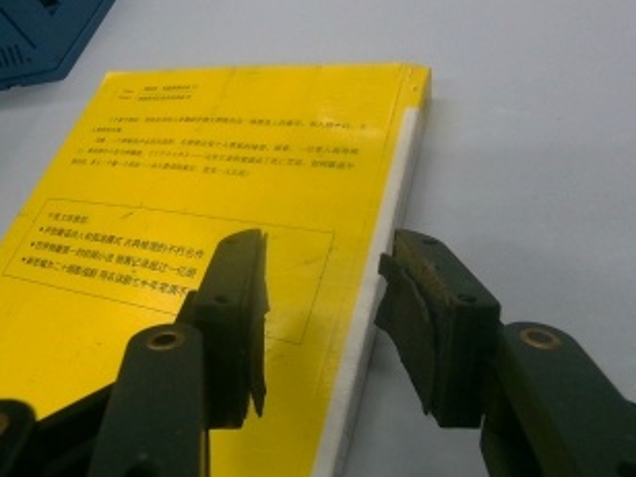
Input: What's the depth to the spot at (539, 112)?
Output: Around 151 mm.
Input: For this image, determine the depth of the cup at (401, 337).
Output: No cup visible.
Input: Quick one: depth of the spot at (106, 339)?
Output: Around 129 mm.
Input: Locate the cover with one point.
Output: (160, 174)
